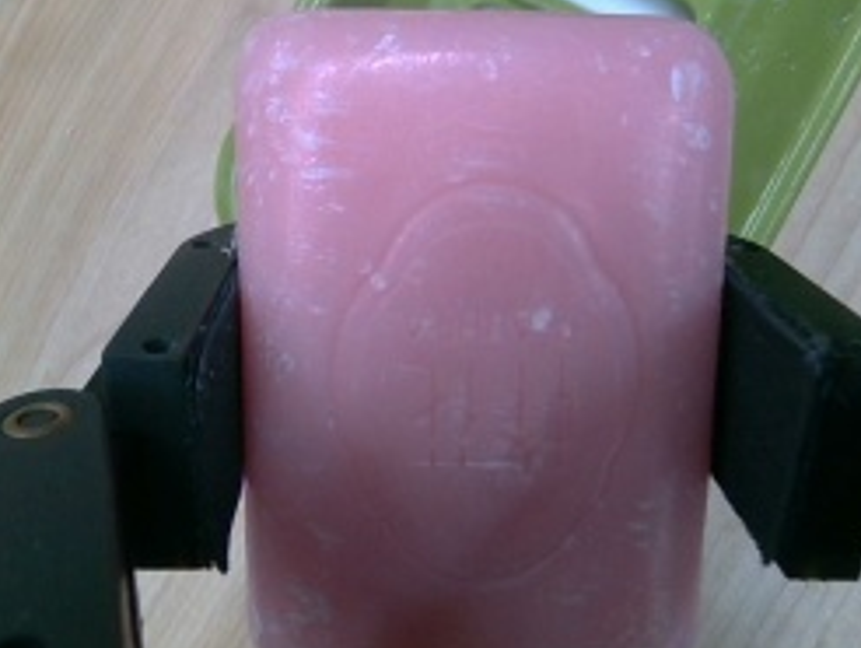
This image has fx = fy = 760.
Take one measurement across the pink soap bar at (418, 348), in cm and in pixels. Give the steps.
True size ~ 4.7 cm
Edge pixels: (246, 348), (715, 348)
Size in the image = 715 - 246 = 469 px
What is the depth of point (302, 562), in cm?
7.7
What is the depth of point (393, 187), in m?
0.070
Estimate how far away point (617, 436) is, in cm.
7.3
